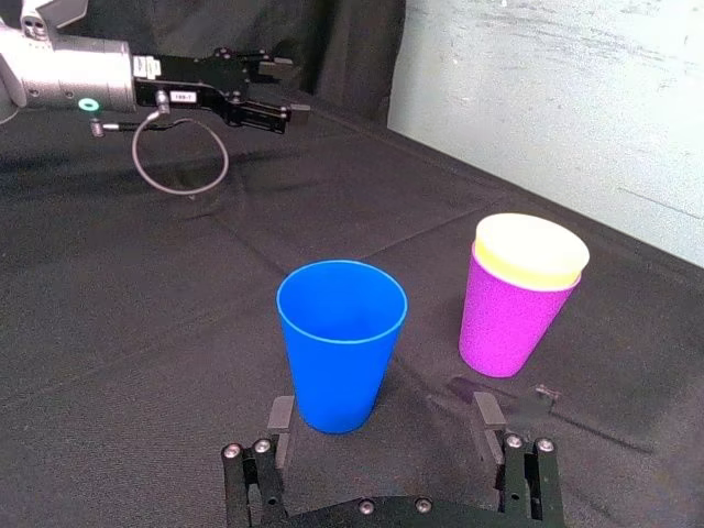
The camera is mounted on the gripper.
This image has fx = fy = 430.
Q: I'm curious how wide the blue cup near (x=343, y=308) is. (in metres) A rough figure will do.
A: Maybe 0.06m.
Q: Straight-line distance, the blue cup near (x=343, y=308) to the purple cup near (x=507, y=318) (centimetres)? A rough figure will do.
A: 9cm
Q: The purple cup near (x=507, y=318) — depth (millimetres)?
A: Roughly 248mm.
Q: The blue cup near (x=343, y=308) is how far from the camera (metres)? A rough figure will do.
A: Approximately 0.26m.
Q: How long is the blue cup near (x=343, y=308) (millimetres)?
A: Roughly 90mm.
